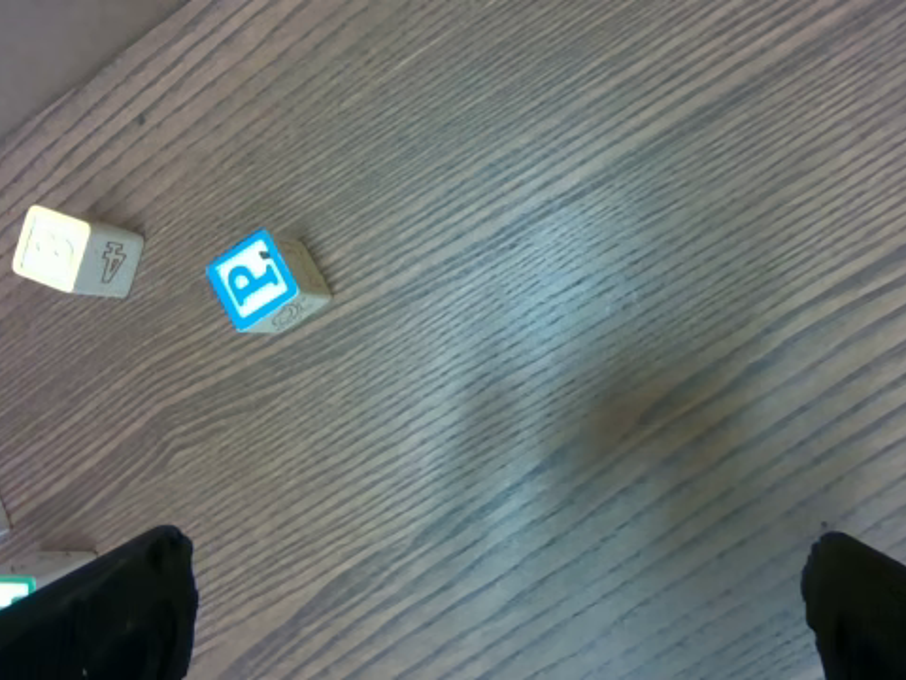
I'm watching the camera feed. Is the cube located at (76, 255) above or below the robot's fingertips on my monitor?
above
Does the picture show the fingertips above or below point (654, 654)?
above
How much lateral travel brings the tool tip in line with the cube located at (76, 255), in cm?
left by 18 centimeters
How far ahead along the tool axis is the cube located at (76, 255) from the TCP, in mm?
163 millimeters
